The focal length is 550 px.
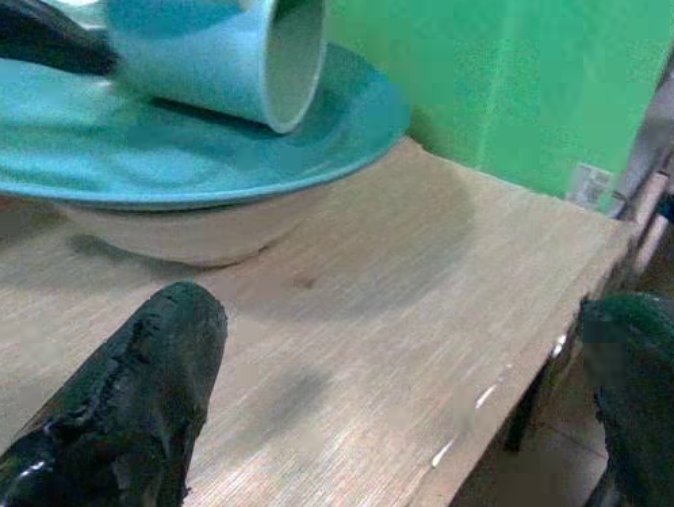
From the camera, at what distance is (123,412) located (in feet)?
0.216

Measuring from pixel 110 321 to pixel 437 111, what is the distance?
239 mm

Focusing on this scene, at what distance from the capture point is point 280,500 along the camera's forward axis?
18.0cm

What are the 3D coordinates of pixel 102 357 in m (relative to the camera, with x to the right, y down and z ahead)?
(-0.030, 0.013, 0.072)

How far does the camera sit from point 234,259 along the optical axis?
26.7 centimetres

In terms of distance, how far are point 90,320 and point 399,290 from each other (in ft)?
0.463

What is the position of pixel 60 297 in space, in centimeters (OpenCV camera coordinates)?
(-12.5, 2.0, 25.5)

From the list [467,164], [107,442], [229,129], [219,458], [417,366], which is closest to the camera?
[107,442]

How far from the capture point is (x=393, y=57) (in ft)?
1.194

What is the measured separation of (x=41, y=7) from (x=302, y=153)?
122 millimetres

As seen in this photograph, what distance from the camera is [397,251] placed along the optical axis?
0.295 metres

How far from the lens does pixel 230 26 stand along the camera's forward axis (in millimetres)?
231

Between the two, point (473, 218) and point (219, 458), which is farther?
point (473, 218)

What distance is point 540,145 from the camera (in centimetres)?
32.9

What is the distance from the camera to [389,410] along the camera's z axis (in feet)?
0.693

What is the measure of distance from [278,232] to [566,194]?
0.191 meters

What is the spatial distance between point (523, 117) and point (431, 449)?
215mm

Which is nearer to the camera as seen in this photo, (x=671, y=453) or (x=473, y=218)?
(x=671, y=453)

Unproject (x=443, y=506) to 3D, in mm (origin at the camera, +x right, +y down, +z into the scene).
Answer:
(37, 88, 186)

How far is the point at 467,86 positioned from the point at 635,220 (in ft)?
0.446

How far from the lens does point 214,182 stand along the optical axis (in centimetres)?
24.3

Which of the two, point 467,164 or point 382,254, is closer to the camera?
point 382,254

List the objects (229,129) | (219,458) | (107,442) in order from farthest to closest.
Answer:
(229,129), (219,458), (107,442)
